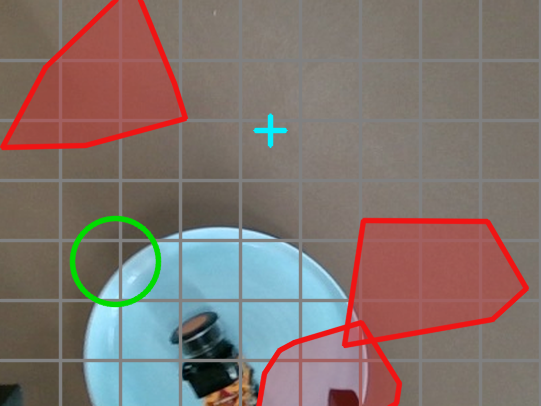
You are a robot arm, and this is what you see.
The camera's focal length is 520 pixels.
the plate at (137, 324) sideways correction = 3.8 cm to the left.
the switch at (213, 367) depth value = 32.3 cm.
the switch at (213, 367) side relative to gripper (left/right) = Right.
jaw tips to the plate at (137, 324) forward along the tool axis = 17.8 cm.
